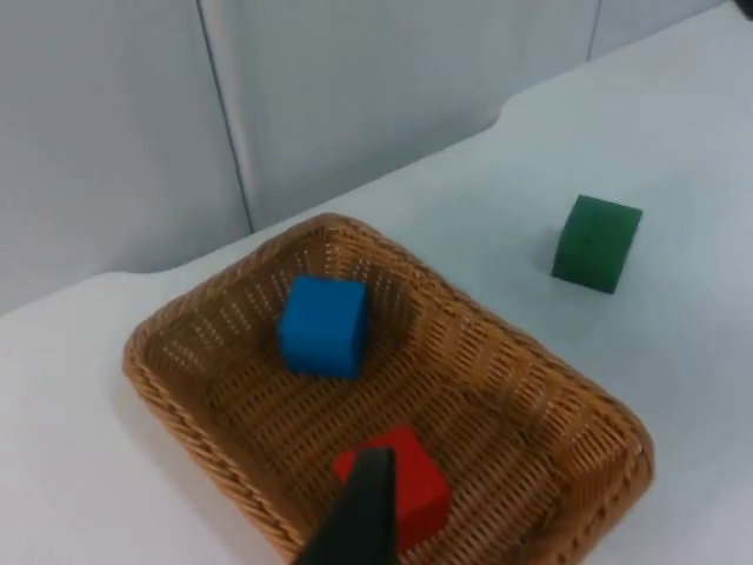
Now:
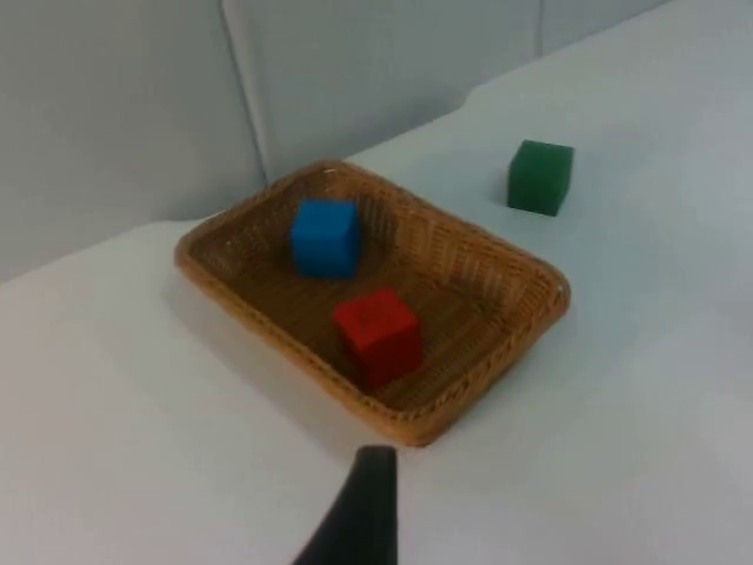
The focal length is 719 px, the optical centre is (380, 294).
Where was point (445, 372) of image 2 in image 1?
[477, 539]
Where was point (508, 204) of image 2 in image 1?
[554, 273]
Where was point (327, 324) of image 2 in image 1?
[323, 450]
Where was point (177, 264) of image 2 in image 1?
[126, 371]
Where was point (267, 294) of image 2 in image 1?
[246, 398]
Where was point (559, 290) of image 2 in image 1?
[639, 449]
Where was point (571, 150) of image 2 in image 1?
[637, 213]
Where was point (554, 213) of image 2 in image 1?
[611, 290]
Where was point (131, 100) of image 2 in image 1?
[72, 133]
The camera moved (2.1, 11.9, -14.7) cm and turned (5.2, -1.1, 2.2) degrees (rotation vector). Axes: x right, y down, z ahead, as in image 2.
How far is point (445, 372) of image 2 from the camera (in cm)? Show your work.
Same point in image 1: (477, 539)
Lens distortion: small
With the camera's turn undone = (477, 539) rotated by (-5.2, 1.1, -2.2) degrees = (506, 611)
Shift in y = 611 - 372 = 239 px
Pixels from centre = 611 - 294 = 317 px
Depth = (focal length * move down - pixels from centre * move ahead) / shift = (719 * 11.9 - 317 * (-14.7)) / 239 = (8556.1 - (-4659.9)) / 239 = 13216 / 239 = 55.3 cm
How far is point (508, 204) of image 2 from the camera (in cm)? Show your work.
Same point in image 1: (554, 273)
Lens distortion: small
With the camera's turn undone = (554, 273) rotated by (-5.2, 1.1, -2.2) degrees = (569, 331)
Shift in y = 331 - 204 = 127 px
Pixels from centre = 331 - 294 = 37 px
Depth = (focal length * move down - pixels from centre * move ahead) / shift = (719 * 11.9 - 37 * (-14.7)) / 127 = (8556.1 - (-543.9)) / 127 = 9100 / 127 = 71.7 cm
